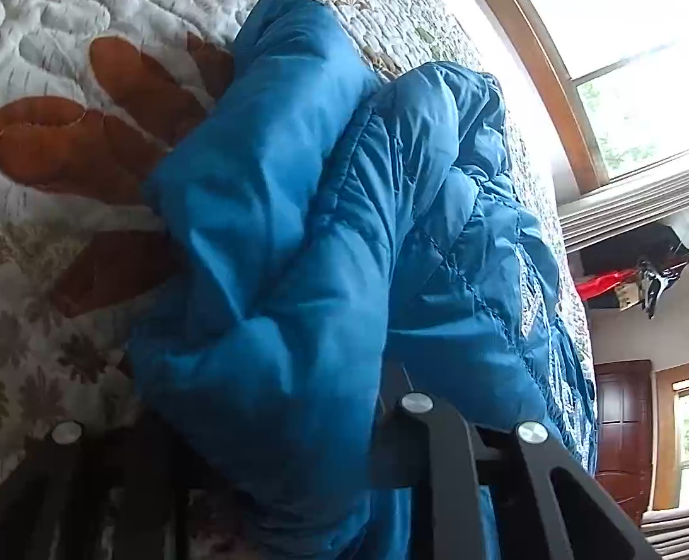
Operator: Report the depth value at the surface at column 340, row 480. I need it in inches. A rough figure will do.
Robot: 3 in
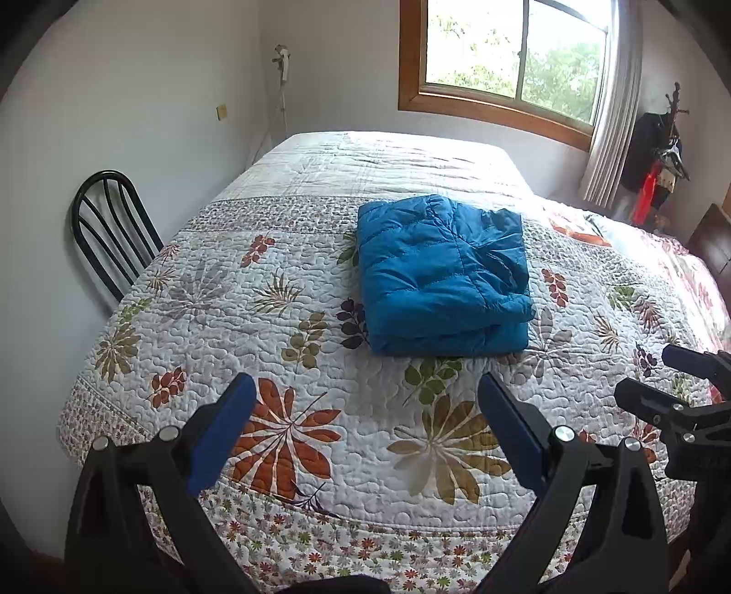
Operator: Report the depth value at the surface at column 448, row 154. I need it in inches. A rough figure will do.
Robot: 35 in
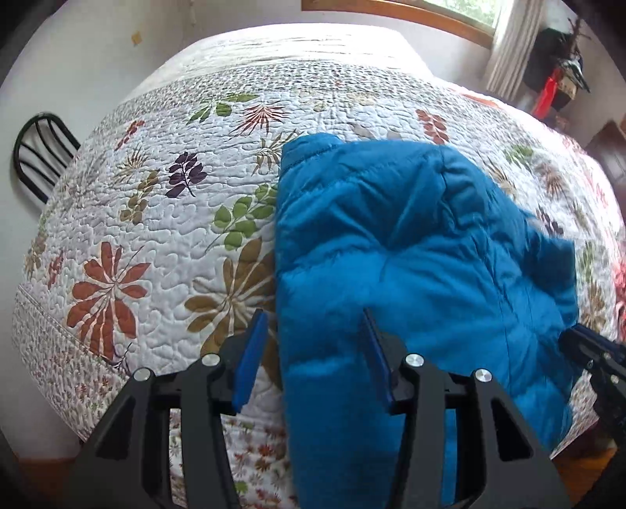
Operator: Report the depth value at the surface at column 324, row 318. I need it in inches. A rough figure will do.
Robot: 6 in
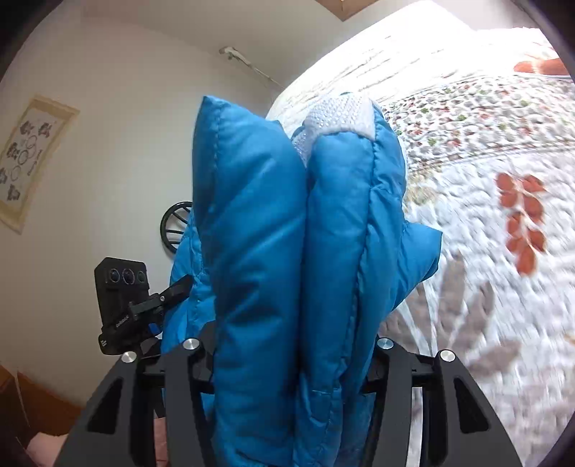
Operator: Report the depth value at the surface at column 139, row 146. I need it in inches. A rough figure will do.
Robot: 40 in
